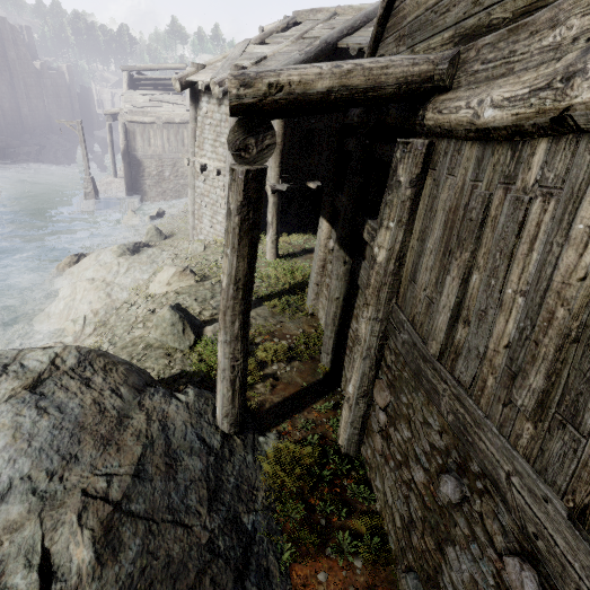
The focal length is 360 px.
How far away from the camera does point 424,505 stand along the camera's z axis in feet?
12.3

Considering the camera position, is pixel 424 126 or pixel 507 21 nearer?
pixel 507 21

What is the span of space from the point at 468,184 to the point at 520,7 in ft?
4.47

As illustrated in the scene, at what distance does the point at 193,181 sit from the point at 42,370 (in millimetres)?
12050

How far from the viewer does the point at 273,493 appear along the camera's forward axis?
5152 millimetres

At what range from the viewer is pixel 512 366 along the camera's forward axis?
248 centimetres

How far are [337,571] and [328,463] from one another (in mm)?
1510

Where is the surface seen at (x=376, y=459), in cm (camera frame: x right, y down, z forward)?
(118, 235, 513)

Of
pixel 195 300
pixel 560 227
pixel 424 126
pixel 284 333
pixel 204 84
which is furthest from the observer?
pixel 204 84

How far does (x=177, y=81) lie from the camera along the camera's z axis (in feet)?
43.8

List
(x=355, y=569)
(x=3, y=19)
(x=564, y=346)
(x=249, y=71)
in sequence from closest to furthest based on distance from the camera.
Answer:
(x=564, y=346) < (x=249, y=71) < (x=355, y=569) < (x=3, y=19)

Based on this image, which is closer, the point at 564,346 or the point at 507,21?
the point at 564,346

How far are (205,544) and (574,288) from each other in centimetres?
434

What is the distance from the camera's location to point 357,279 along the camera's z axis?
626 centimetres

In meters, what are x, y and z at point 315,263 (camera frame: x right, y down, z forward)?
(0.57, -0.84, 9.55)

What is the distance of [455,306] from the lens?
319 centimetres

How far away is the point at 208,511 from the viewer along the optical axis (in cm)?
443

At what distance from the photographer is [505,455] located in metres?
2.48

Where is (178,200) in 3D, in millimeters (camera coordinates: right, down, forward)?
(-8906, -7368, 28525)

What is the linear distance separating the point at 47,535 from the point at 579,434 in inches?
173

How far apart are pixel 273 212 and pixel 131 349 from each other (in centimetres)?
654

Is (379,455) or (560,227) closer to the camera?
(560,227)

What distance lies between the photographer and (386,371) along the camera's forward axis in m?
4.88
